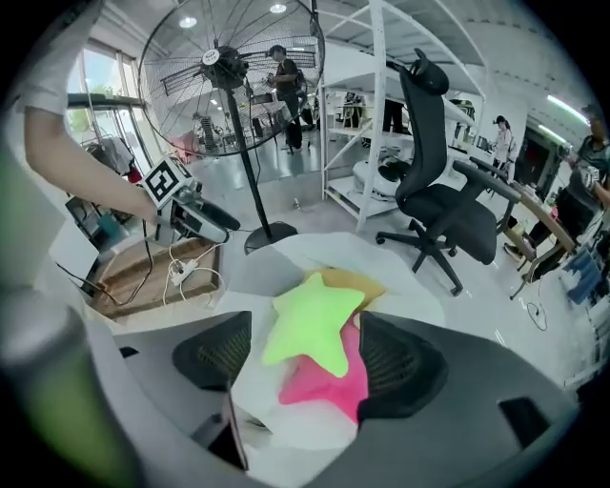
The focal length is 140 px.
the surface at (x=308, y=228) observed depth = 48.6 inches
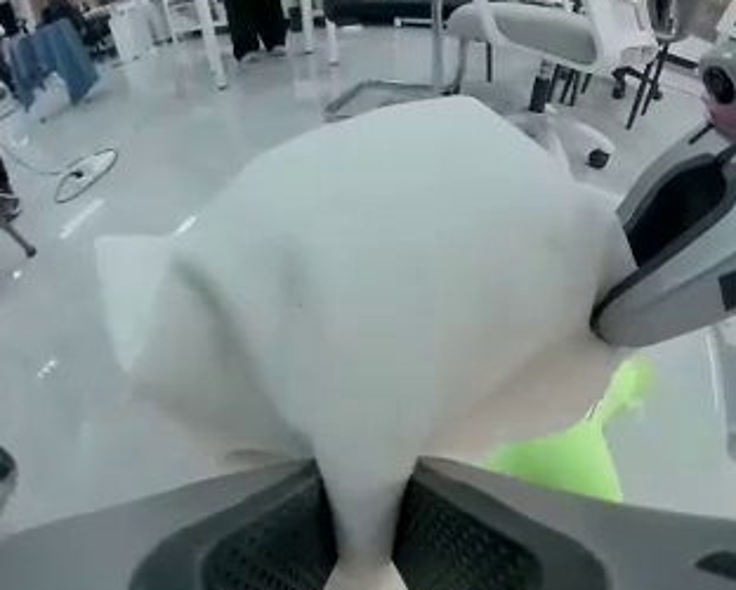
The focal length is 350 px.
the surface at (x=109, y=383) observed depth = 24.6 inches
